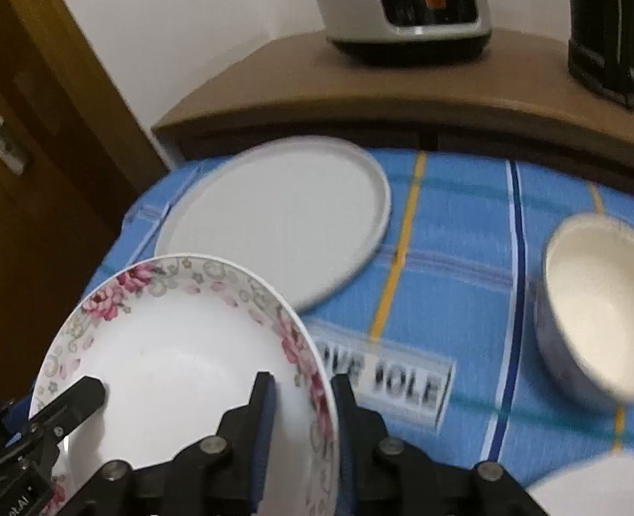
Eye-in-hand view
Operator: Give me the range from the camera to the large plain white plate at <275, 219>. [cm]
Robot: It's 26 centimetres away.
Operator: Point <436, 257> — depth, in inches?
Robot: Approximately 8 inches.
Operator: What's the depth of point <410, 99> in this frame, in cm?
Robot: Maybe 26 centimetres.
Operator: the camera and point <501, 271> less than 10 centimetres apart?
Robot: no
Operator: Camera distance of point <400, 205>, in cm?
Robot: About 24 centimetres from the camera.
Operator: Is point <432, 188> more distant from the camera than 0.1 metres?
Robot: yes
